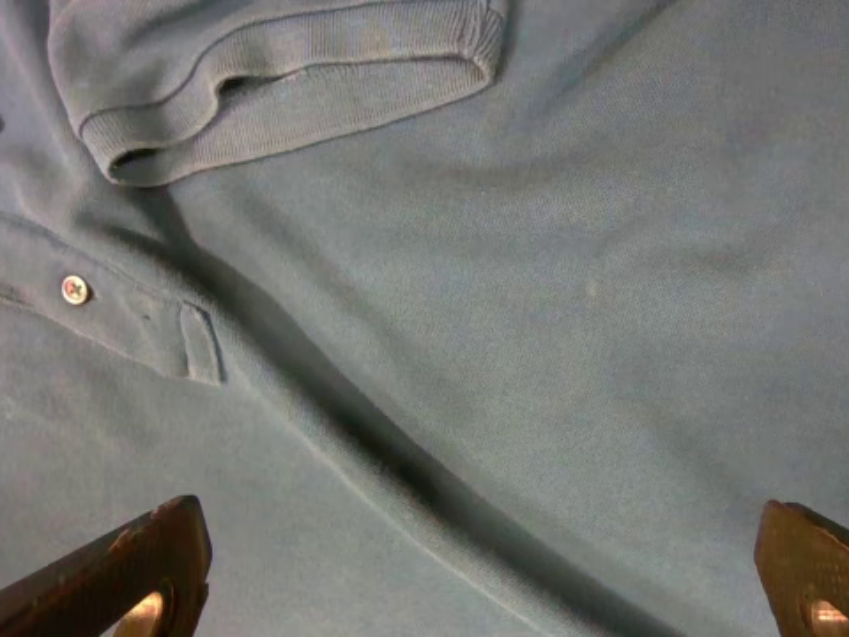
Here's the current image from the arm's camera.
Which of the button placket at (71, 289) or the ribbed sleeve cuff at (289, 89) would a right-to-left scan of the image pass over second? the button placket
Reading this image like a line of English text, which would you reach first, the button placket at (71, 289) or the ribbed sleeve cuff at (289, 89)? the button placket
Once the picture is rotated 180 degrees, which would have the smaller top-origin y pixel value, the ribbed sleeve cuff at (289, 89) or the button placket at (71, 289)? the button placket
